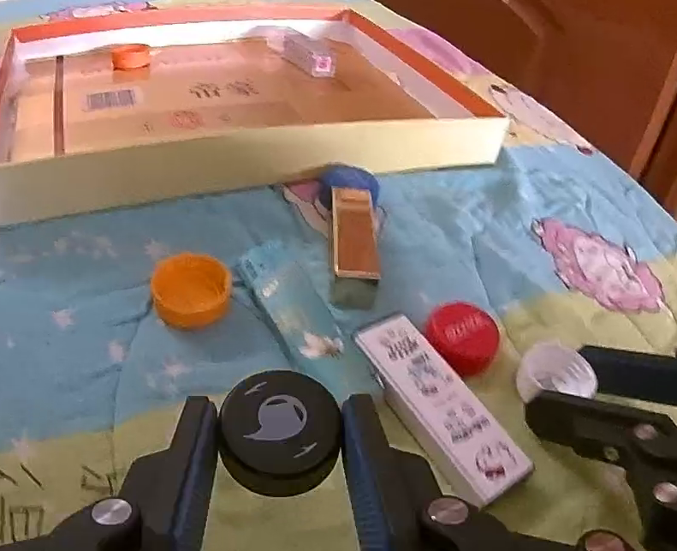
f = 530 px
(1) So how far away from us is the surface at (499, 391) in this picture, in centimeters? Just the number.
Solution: 19.2
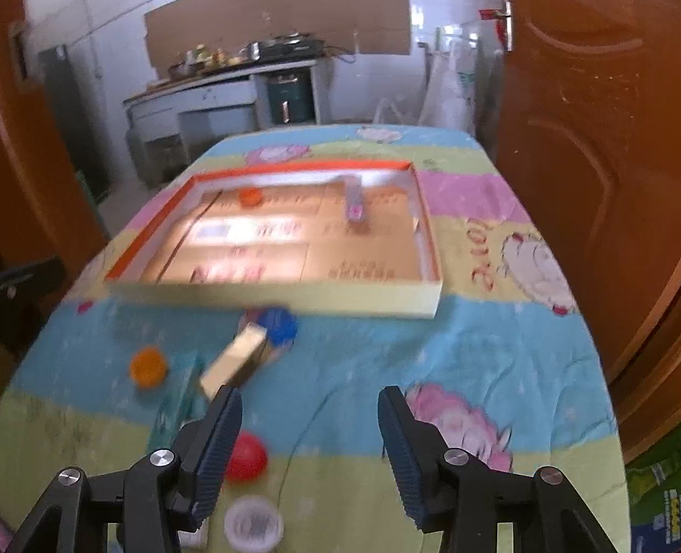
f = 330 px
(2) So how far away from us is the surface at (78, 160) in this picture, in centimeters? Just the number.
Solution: 194.8
